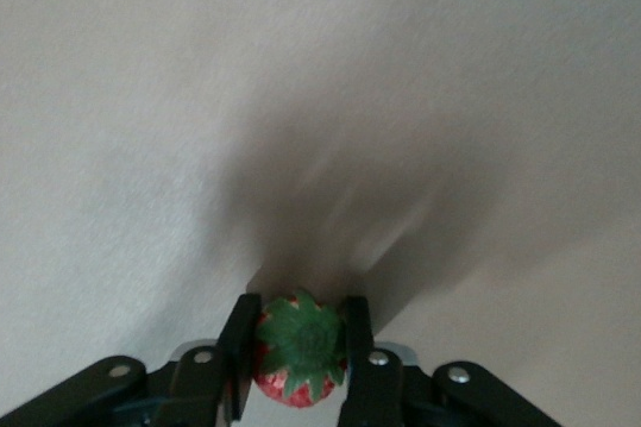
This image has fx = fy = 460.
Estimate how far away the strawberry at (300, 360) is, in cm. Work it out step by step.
True size: about 3.4 cm
Edge pixels: (300, 290), (300, 407)
Size in the image = 407 - 290 = 117 px
Depth = focal length * true size / size in the image = 460 * 3.4 / 117 = 13.4 cm
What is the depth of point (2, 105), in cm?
14.3
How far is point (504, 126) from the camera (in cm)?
13.5
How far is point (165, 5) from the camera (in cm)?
13.1
